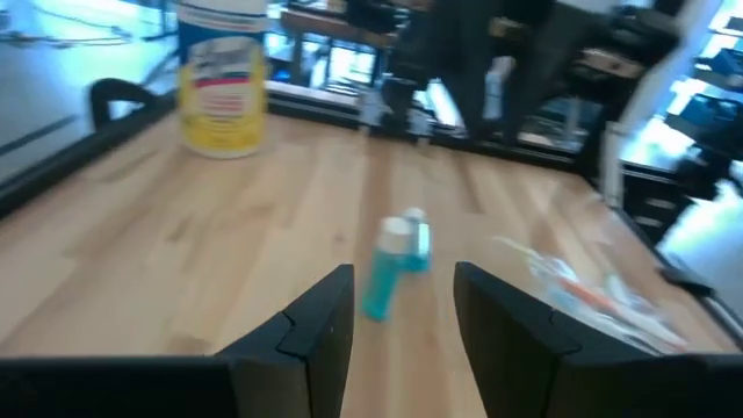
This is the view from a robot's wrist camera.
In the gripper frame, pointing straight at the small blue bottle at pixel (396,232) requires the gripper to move down.
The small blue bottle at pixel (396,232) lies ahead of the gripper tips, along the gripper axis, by 16.0 cm.
